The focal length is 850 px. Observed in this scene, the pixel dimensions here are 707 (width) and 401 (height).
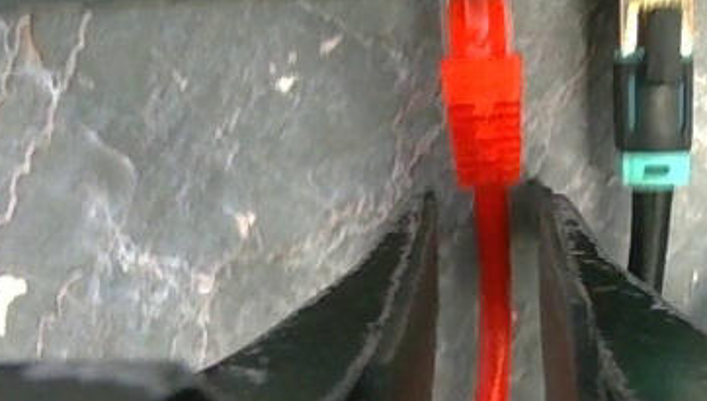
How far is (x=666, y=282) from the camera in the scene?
0.492 ft

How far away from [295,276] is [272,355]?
0.076 m

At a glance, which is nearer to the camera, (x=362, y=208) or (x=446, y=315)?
(x=446, y=315)

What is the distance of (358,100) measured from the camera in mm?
152

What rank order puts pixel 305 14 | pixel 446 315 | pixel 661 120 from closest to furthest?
pixel 446 315
pixel 661 120
pixel 305 14

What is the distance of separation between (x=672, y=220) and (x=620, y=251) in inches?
0.44

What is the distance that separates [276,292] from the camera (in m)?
0.161

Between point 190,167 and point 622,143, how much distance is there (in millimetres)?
77

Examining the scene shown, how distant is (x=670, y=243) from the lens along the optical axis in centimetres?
14.8

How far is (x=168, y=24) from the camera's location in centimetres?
15.5

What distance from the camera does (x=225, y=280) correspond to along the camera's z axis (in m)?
0.162

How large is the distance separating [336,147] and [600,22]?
0.052m

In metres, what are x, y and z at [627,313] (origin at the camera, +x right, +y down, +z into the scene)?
(0.030, 0.012, 0.090)

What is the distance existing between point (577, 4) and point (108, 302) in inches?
3.95

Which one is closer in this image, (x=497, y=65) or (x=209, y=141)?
(x=497, y=65)

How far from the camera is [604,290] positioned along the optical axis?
0.097 meters

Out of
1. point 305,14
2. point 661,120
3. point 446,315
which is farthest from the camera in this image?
point 305,14

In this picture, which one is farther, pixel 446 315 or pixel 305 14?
pixel 305 14

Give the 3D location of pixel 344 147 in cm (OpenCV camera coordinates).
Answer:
(-0.1, -1.0, 15.4)

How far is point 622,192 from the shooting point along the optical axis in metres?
0.148

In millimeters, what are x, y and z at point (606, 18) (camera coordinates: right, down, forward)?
(45, -32, 143)

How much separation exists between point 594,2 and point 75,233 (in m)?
0.102

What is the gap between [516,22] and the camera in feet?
0.478
